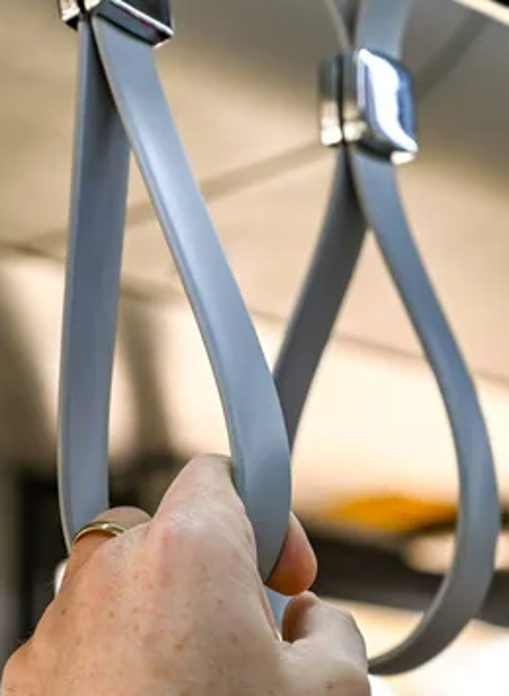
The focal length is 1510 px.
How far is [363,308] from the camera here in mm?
1162

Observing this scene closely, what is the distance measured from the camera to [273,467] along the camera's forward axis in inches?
18.7

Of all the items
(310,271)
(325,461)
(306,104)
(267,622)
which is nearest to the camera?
(267,622)

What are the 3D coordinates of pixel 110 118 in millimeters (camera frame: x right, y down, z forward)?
(-51, -81, 542)

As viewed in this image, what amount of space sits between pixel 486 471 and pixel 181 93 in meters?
0.34

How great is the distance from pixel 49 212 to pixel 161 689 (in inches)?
22.2

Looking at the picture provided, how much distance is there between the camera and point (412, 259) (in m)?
0.64

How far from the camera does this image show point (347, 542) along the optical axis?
140cm

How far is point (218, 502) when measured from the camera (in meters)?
0.46

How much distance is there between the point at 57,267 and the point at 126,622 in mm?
599

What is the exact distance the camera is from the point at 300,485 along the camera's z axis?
1.37m

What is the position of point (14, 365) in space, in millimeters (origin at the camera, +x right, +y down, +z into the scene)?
(-177, 13, 1117)

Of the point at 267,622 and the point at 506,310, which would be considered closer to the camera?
the point at 267,622

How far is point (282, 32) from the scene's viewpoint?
2.79ft

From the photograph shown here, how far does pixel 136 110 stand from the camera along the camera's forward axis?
0.52 metres

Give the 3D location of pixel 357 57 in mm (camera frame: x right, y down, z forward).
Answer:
(44, -124, 654)

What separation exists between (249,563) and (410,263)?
227 mm

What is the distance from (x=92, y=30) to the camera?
21.4 inches

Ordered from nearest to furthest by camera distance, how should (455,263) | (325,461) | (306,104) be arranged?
(306,104)
(455,263)
(325,461)

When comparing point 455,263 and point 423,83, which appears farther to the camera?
point 455,263

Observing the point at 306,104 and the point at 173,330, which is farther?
the point at 173,330

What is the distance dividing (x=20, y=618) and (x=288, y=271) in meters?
0.37

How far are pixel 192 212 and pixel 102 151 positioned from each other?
0.19ft
